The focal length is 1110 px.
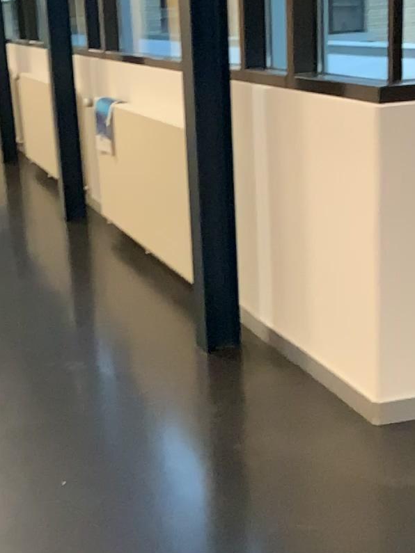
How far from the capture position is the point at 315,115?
3.83 m

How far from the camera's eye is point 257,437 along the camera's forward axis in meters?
3.66

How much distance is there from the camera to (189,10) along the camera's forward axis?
4.33 metres

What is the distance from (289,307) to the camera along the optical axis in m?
4.33

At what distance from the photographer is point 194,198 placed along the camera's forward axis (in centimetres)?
449

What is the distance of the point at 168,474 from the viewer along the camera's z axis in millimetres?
3411

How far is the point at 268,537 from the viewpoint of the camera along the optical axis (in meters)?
2.98

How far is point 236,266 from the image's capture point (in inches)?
181

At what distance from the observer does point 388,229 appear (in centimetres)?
355
